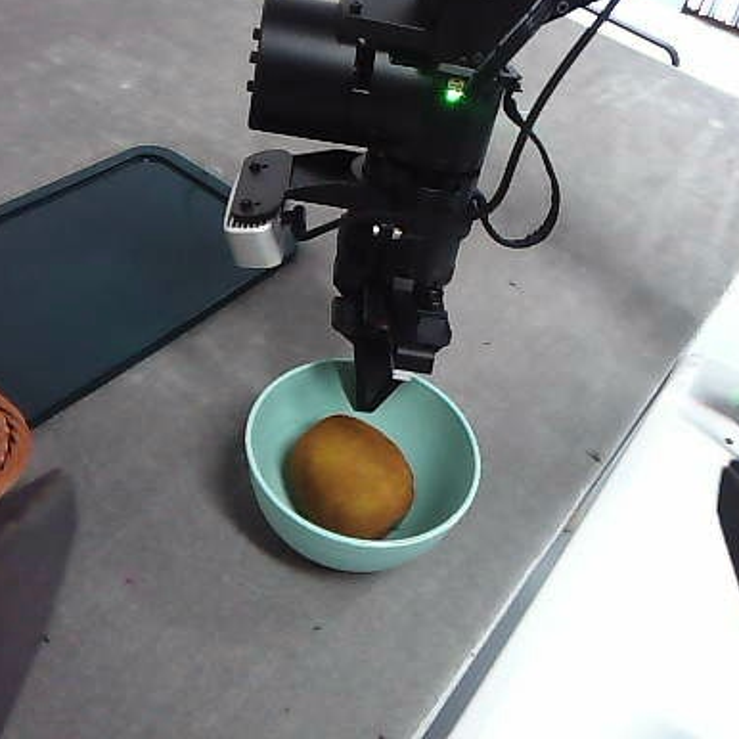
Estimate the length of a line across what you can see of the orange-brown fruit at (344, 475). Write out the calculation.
True size ≈ 6.8 cm
Opposite edges: (295, 442), (404, 515)
Apparent size = √((404 - 295)² + (515 - 442)²) = 131 px
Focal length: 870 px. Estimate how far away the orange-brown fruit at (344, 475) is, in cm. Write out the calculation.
Depth = focal length × true size / apparent size = 870 × 6.8 / 131 = 45.2 cm
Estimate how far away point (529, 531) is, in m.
0.49
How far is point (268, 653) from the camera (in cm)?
40.4
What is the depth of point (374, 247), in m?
0.44
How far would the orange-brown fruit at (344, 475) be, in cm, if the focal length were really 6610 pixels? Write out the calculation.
Depth = focal length × true size / apparent size = 6610 × 6.8 / 131 = 343.1 cm
